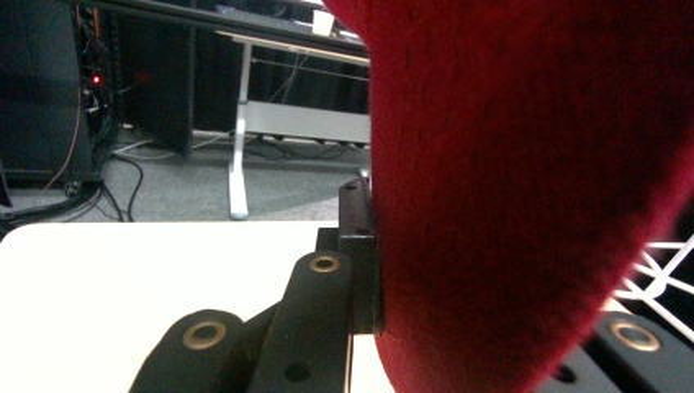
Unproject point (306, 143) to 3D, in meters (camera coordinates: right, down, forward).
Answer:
(-0.257, -0.341, 2.268)

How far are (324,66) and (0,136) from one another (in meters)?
1.268

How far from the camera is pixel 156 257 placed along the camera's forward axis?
40.9 centimetres

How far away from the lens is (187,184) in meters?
1.585

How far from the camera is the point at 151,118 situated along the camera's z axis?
1630mm

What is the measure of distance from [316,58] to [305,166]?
577 millimetres

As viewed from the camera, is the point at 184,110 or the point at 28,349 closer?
the point at 28,349

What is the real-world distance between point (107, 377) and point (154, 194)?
1.332 metres

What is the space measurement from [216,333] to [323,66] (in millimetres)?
1824

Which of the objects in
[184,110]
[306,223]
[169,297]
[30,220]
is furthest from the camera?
[184,110]

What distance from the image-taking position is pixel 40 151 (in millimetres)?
1203

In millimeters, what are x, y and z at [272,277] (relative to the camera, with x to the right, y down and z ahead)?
(-90, 97, 429)

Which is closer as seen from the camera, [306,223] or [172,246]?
[172,246]

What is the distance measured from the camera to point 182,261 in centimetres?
41.6

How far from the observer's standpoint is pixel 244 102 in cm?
154.6

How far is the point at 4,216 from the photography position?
1158mm

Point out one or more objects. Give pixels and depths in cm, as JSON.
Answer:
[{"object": "red indicator light", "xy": [97, 79], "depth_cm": 154.2}]

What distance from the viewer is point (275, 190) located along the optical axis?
5.547 feet
